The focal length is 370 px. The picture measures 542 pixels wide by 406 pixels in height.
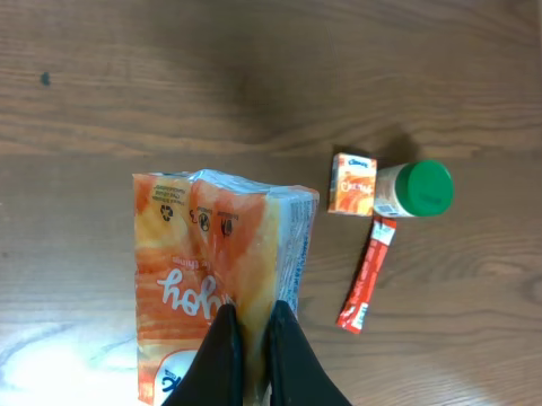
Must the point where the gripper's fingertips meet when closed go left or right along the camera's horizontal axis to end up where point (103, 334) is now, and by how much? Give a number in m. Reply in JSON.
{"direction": "left", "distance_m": 0.175}

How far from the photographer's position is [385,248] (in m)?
0.499

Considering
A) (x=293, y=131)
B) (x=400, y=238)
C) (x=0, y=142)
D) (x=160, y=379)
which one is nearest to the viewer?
(x=160, y=379)

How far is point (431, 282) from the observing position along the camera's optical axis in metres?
0.532

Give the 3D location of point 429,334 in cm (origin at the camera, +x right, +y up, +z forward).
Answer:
(22.1, -18.4, 52.6)

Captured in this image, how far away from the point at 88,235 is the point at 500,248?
0.583 m

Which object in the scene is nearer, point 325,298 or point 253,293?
point 253,293

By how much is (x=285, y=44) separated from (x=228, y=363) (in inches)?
18.80

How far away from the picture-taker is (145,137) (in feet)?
1.353

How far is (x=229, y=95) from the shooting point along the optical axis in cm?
44.9

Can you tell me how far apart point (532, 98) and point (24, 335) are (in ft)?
2.601

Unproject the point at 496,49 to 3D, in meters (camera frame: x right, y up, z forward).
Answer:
(0.360, 0.247, 0.603)

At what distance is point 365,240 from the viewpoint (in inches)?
19.68

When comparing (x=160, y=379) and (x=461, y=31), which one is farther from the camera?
(x=461, y=31)

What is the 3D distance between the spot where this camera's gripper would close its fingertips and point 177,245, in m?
0.034

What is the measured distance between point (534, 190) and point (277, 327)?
680 millimetres

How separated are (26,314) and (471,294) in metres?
0.579

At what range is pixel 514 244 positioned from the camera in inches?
23.17

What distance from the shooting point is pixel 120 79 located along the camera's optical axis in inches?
16.00

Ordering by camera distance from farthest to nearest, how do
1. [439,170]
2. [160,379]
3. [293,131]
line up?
[293,131]
[439,170]
[160,379]

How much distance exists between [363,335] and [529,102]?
0.472m

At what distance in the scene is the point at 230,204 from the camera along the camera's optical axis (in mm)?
88

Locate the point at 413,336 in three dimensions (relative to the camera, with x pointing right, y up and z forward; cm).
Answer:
(19.6, -18.4, 51.6)

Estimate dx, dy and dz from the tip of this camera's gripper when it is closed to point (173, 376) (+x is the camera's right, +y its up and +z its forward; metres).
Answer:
(-0.027, -0.024, 0.027)

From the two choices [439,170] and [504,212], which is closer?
[439,170]

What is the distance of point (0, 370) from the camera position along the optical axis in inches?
13.80

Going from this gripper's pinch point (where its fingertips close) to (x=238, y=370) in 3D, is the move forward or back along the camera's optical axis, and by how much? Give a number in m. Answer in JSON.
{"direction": "back", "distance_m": 0.022}
